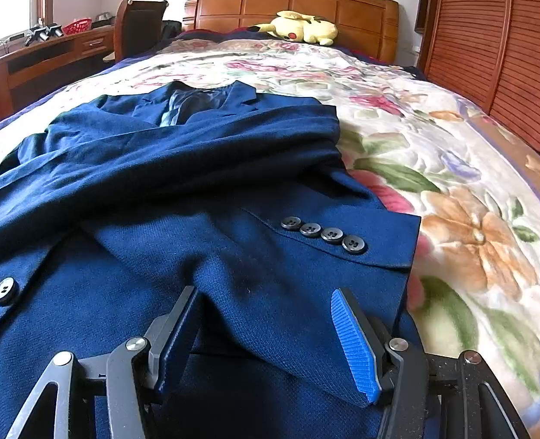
Depth of the spot at pixel (234, 423) from the viewer?
Options: 8 cm | 5 cm
8 cm
The spot at pixel (152, 30) further away than the spot at pixel (430, 263)?
Options: No | Yes
Yes
Guess how far the spot at pixel (186, 340) is from the lens.
Options: 8 cm | 5 cm
8 cm
